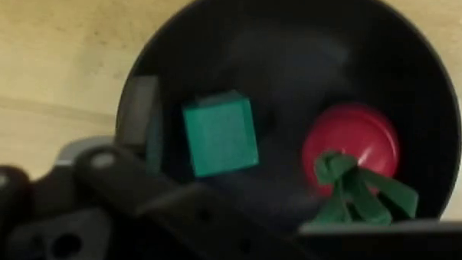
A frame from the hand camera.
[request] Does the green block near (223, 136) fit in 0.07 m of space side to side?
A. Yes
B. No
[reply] A
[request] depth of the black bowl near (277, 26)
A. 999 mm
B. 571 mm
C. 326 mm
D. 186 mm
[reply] C
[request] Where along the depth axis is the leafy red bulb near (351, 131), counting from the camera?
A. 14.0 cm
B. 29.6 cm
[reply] B
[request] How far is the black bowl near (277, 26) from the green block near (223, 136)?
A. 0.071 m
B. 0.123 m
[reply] A
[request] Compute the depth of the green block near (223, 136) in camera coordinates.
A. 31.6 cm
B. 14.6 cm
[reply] A
